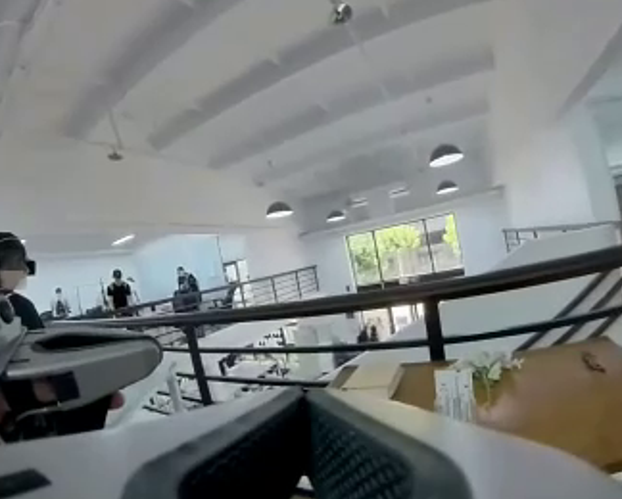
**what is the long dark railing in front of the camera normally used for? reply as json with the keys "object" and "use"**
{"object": "railing", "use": "keeping people from falling off a raised edge and giving them something to hold"}

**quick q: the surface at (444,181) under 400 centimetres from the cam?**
Nope.

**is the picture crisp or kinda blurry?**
kinda blurry and soft

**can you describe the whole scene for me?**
it's a bright, white indoor space with a high ceiling and dome-shaped hanging lamps, seen from an upper level. a dark railing runs across the view, with a few people in the background and a big window showing greenery outside. part of a grey gripper fills the bottom of the frame, and there's a brown wooden surface with white flowers at the right.

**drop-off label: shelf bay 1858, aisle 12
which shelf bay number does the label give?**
the label gives shelf bay 1858.

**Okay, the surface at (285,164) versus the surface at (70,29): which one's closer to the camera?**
The surface at (70,29).

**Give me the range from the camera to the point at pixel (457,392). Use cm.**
62 centimetres.

